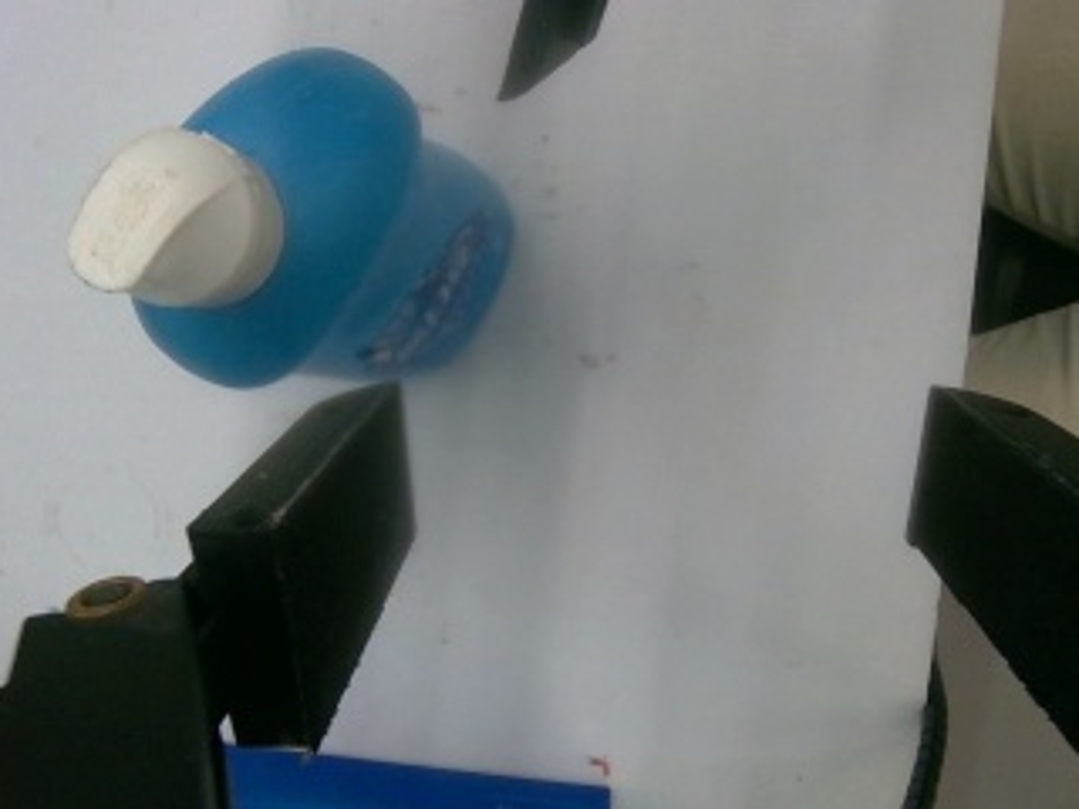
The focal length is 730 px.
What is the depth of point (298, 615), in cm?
7.3
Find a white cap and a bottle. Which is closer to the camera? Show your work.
White cap: pixel (173, 217), depth ≈ 12.4 cm
Bottle: pixel (332, 237), depth ≈ 15.5 cm
Depths: 12.4 < 15.5
Answer: white cap
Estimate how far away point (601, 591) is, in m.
0.330
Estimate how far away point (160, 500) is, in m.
0.335
